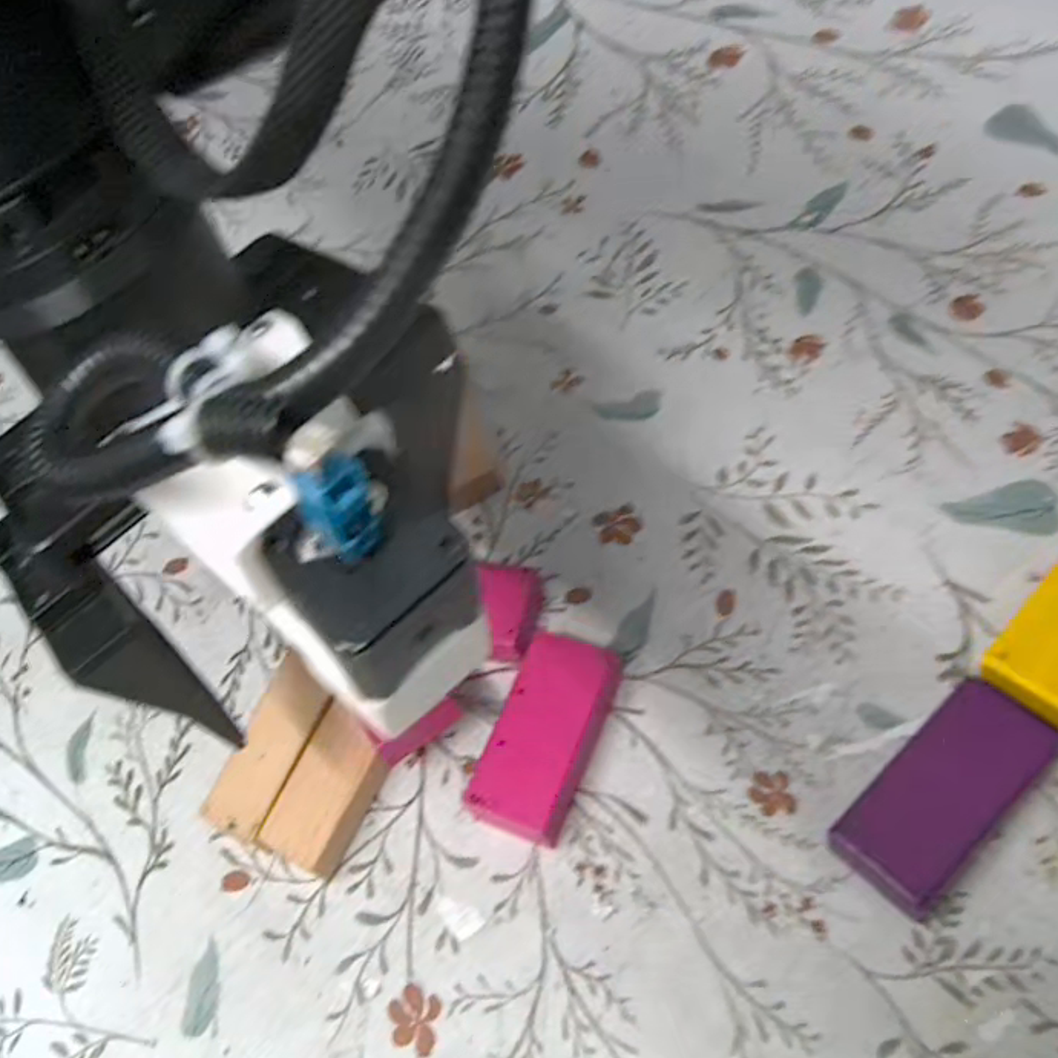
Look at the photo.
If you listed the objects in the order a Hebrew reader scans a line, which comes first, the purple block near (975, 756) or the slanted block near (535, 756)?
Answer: The purple block.
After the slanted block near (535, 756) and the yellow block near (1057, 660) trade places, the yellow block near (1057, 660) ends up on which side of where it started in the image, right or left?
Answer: Left.
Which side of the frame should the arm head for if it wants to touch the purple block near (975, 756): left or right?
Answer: Right.
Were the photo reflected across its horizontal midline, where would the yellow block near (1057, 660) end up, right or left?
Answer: Right.
